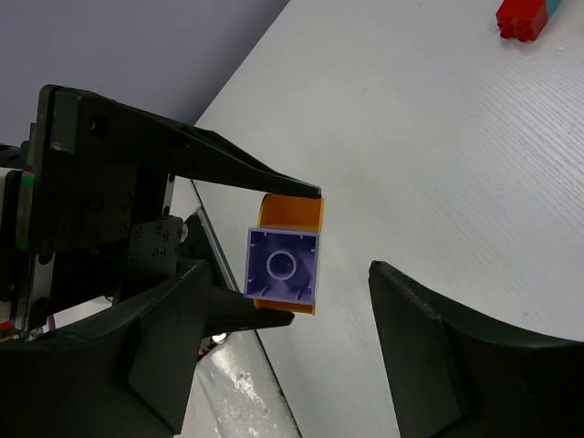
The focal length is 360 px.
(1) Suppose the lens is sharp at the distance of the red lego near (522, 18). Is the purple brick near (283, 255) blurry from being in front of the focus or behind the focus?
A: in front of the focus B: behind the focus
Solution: A
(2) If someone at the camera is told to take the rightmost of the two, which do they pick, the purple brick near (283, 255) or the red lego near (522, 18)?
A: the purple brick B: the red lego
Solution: B
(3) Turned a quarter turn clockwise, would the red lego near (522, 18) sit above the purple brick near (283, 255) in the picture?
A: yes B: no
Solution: B
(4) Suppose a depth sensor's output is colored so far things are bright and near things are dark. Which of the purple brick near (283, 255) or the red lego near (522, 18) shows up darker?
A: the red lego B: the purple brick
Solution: B
